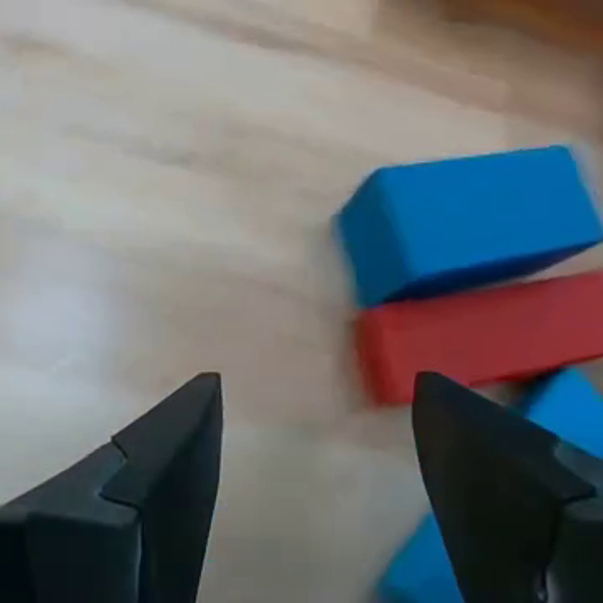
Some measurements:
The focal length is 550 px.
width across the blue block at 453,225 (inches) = 1.2
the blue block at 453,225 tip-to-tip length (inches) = 2.5
